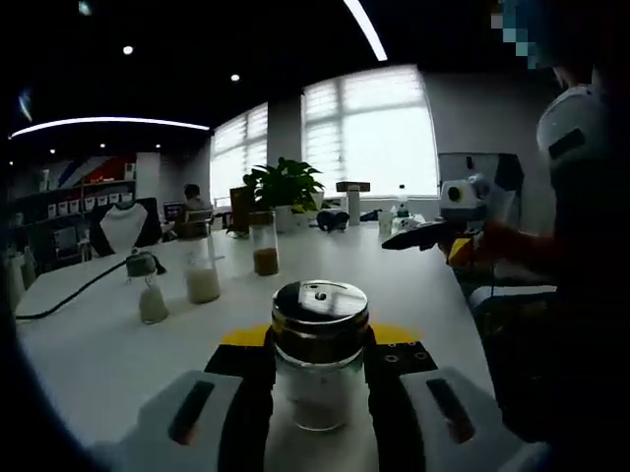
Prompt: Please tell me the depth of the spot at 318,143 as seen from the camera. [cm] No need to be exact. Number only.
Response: 257

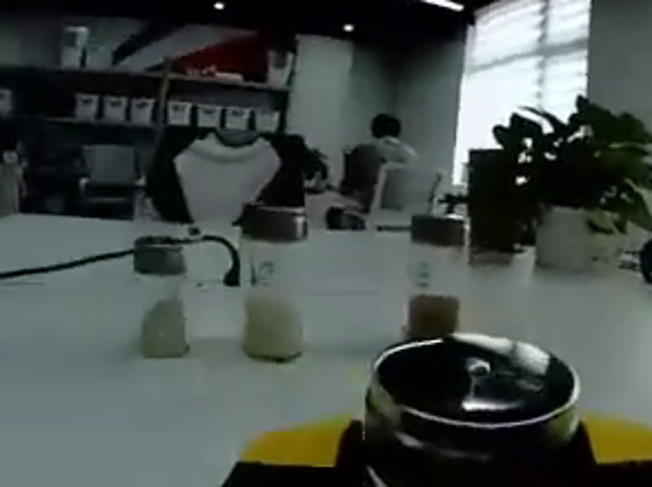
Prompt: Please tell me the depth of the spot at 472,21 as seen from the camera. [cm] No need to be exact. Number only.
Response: 407

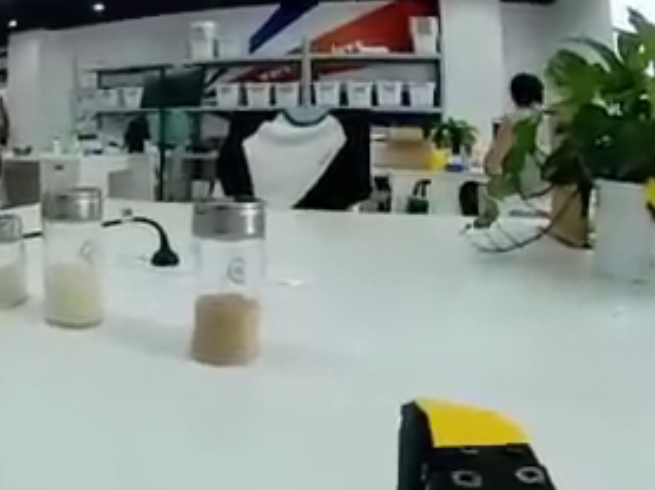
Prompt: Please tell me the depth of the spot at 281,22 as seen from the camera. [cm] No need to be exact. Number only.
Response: 511

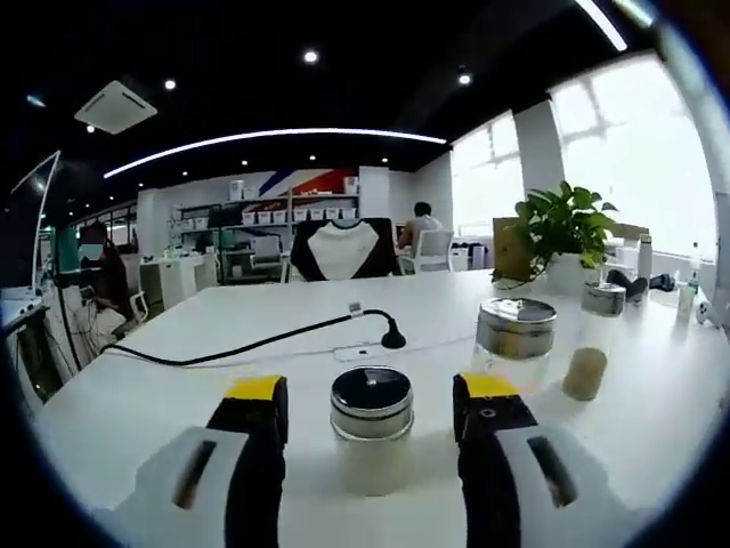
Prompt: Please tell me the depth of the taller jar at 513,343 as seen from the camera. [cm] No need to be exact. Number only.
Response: 11

